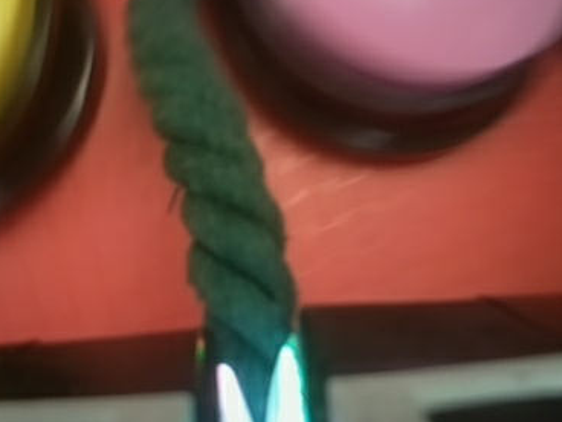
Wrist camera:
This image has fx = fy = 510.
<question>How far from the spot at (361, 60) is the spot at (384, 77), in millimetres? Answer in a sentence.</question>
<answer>It's about 6 millimetres.</answer>
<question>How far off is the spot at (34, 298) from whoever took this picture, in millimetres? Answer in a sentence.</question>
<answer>The spot at (34, 298) sits about 113 millimetres away.</answer>
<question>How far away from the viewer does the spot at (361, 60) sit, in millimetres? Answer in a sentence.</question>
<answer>That's 96 millimetres.</answer>
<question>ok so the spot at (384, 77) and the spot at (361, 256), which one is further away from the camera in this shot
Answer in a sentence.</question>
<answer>The spot at (361, 256) is further away.</answer>
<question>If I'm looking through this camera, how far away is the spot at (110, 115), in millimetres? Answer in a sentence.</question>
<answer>The camera is 120 millimetres from the spot at (110, 115).</answer>
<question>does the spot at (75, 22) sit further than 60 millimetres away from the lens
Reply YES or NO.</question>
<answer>YES.</answer>
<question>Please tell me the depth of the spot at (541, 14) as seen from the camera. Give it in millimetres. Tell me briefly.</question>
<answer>Somewhere near 102 millimetres.</answer>
